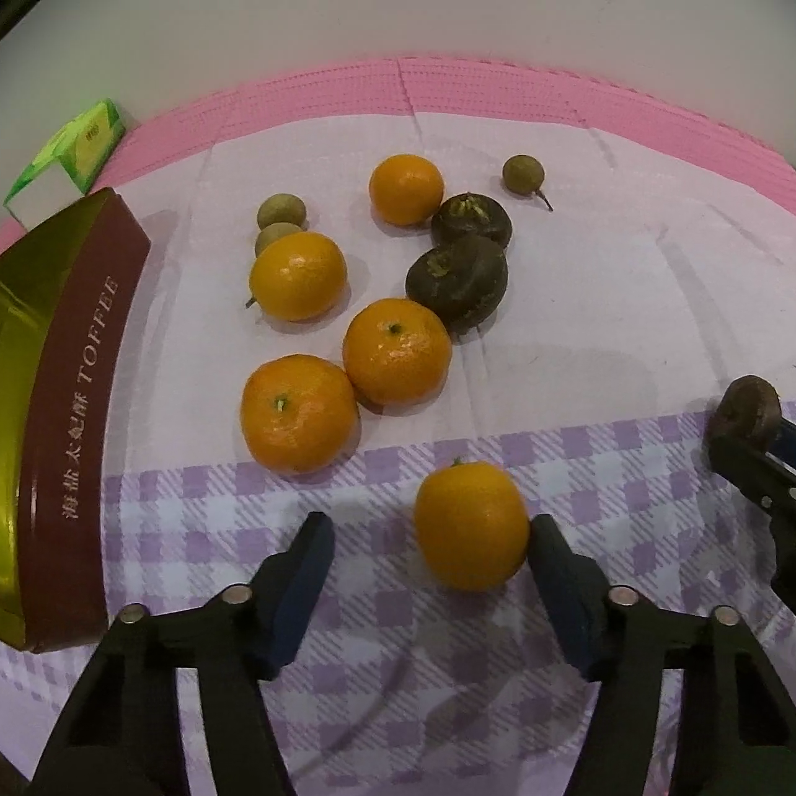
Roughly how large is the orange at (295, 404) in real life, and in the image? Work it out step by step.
Real size ≈ 3.8 cm
Edges: (285, 356), (311, 471)
Apparent size = √((311 − 285)² + (471 − 356)²) = 118 px
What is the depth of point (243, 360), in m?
0.148
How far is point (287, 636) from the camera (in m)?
0.072
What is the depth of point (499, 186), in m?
0.189
